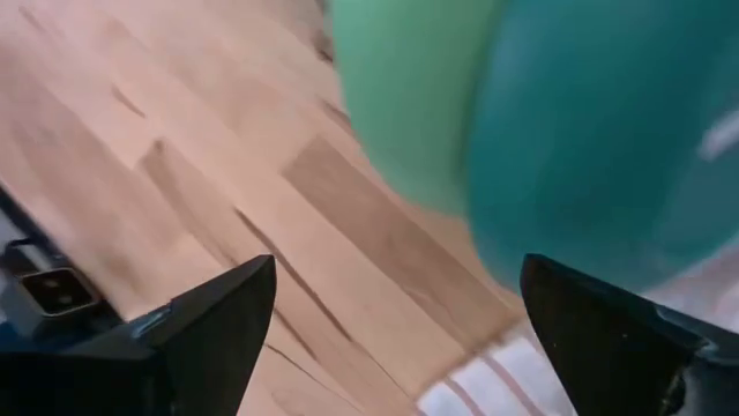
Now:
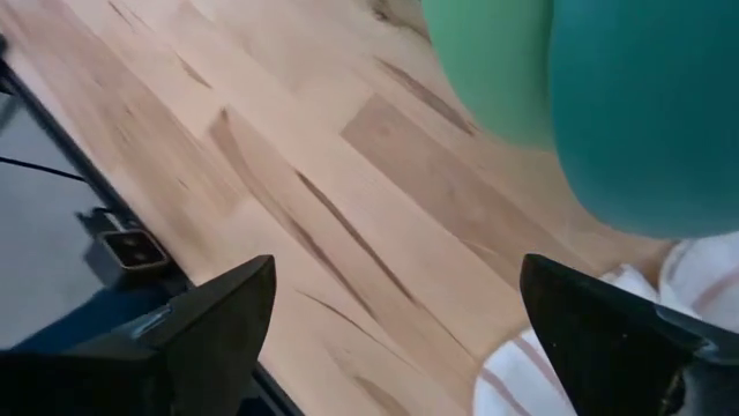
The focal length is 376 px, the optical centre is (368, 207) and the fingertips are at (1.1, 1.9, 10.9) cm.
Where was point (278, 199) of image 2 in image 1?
[216, 236]
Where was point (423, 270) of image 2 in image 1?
[362, 313]
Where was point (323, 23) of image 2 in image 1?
[266, 58]
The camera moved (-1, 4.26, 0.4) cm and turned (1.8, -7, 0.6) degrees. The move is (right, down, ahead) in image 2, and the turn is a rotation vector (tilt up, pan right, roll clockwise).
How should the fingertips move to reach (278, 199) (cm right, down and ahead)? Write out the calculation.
Match in image 1: (216, 236)
Lens distortion: small
Without the rotation = (216, 236) rotated by (-1.8, 7, -0.6) degrees = (267, 248)
Shift in y = 248 - 199 = 49 px
Pixels from centre = 248 - 207 = 41 px
Depth = (focal length * move down - pixels from centre * move ahead) / shift = (376 * 4.26 - 41 * 0.4) / 49 = (1601.76 - 16.4) / 49 = 1585.36 / 49 = 32.4 cm
Right of the camera = (x - centre x) * depth / focal length = (278 - 368) * 32.4 / 376 = -7.8 cm
Down from the camera = (y - centre y) * depth / focal length = (199 - 207) * 32.4 / 376 = -0.7 cm
From the fingertips = (right, down, depth) - fingertips = (-7.8, -0.7, 32.4) - (1.1, 1.9, 10.9) = (-8.9, -2.6, 21.5) cm
If I closed now, would that point be between the fingertips? no
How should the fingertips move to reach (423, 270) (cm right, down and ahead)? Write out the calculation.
Match in image 1: (362, 313)
Lens distortion: small
Without the rotation = (362, 313) rotated by (-1.8, 7, -0.6) degrees = (409, 326)
Shift in y = 326 - 270 = 56 px
Pixels from centre = 326 - 207 = 119 px
Depth = (focal length * move down - pixels from centre * move ahead) / shift = (376 * 4.26 - 119 * 0.4) / 56 = (1601.76 - 47.6) / 56 = 1554.16 / 56 = 27.8 cm
Right of the camera = (x - centre x) * depth / focal length = (423 - 368) * 27.8 / 376 = 4.1 cm
Down from the camera = (y - centre y) * depth / focal length = (270 - 207) * 27.8 / 376 = 4.7 cm
From the fingertips = (right, down, depth) - fingertips = (4.1, 4.7, 27.8) - (1.1, 1.9, 10.9) = (3.0, 2.8, 16.9) cm
If I closed now, would that point be between the fingertips? no
